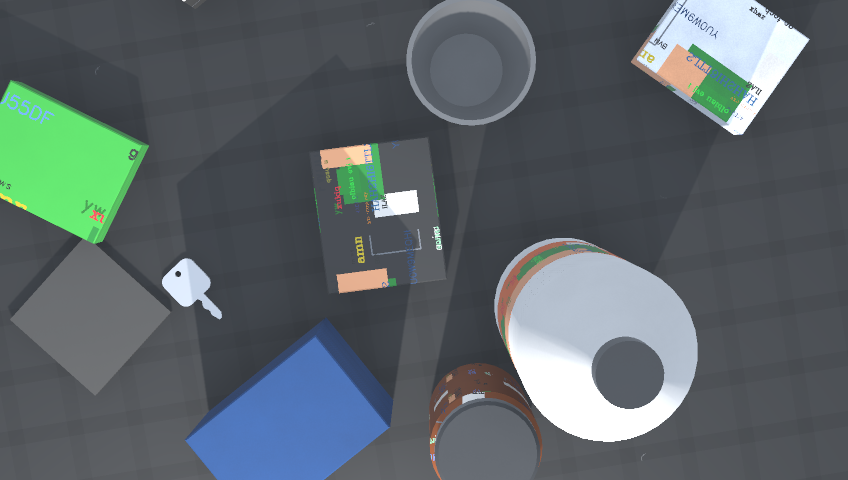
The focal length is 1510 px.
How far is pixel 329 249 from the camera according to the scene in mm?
936

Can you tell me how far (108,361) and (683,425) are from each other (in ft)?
1.217

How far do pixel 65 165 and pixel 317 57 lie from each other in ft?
0.562

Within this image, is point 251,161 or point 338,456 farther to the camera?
point 251,161

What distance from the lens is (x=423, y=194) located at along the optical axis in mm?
934

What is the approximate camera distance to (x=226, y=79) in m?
0.959

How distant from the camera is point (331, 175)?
933mm

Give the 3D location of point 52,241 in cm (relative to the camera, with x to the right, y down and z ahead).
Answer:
(-23.8, 0.1, 96.5)

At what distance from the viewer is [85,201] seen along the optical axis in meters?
0.937

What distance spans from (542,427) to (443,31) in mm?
261

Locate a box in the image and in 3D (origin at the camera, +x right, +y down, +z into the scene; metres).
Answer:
(721, 56), at (0.184, -0.113, 0.932)

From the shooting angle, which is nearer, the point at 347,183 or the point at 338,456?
the point at 338,456

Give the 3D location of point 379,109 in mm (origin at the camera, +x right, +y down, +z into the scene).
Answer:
(-28, -83, 961)

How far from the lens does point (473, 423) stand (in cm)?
82.6

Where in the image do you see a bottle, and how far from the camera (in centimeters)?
[595,339], 68.4 centimeters

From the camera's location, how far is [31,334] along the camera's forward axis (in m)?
0.962

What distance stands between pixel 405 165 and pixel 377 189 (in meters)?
0.023

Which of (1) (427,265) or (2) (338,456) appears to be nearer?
(2) (338,456)

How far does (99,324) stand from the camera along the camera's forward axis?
96.1 centimetres
